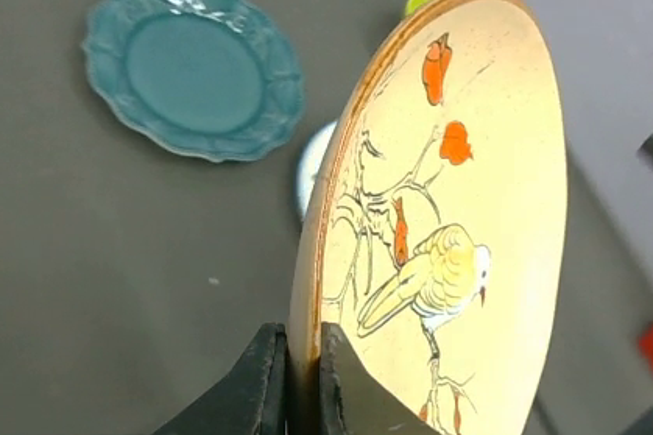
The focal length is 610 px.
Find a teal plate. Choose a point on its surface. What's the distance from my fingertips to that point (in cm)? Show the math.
Where the fingertips would meet: pixel (301, 338), depth ≈ 14.9 cm
Teal plate: pixel (187, 60), depth ≈ 57.2 cm
Ahead = object depth - fingertip depth = 57.2 - 14.9 = 42.3 cm
Right of the fingertips ≈ -10.5 cm
Down from the fingertips ≈ -20.7 cm
Total distance = √(ahead² + right² + down²) = √(42.3² + (-10.5)² + (-20.7)²) = 48.2 cm
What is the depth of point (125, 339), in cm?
46.0
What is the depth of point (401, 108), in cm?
17.4
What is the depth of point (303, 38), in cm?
65.3
